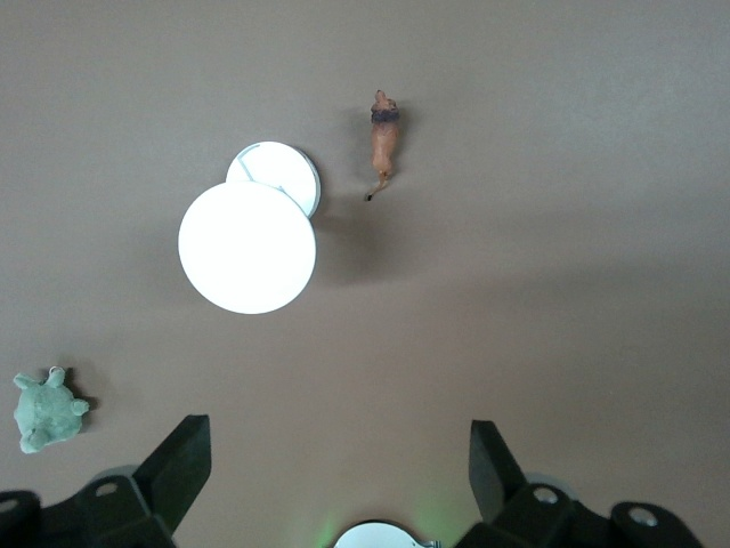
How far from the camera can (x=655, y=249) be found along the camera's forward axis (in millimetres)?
588

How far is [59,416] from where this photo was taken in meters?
0.65

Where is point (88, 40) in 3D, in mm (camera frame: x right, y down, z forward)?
(-362, -308, 566)

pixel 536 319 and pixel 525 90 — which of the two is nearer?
pixel 525 90

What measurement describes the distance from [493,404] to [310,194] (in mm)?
399

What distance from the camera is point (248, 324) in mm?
642

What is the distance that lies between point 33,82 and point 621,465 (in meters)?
0.99

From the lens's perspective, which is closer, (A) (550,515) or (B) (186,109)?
(A) (550,515)

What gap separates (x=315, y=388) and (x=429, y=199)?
0.32m

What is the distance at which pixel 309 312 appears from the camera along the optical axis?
63.3 centimetres

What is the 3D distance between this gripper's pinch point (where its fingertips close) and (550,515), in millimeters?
84

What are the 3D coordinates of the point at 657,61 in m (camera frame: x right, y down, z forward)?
(0.355, -0.267, 0.538)

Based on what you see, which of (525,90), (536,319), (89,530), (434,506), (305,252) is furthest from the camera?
(434,506)

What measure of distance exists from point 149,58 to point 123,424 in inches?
21.18

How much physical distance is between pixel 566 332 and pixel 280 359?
1.353 feet

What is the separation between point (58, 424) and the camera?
0.65m

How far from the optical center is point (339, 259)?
61.4 centimetres

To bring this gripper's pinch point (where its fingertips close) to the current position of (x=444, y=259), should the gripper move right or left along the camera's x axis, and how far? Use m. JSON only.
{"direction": "right", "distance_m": 0.114}

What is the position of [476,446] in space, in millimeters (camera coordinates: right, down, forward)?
(35, 54, 143)

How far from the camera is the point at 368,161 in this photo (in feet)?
1.91

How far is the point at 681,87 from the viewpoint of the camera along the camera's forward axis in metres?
0.54

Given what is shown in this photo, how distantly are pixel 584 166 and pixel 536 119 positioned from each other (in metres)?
0.09

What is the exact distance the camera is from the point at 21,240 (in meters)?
0.63

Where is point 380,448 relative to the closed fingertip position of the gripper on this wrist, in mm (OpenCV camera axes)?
(28, 197, 511)

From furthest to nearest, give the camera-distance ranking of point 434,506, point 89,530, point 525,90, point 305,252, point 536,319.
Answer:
point 434,506 > point 536,319 > point 525,90 > point 305,252 > point 89,530

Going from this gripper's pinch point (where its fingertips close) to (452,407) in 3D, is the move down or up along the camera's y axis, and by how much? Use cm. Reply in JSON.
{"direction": "down", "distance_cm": 12.7}

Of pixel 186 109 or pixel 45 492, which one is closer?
pixel 186 109
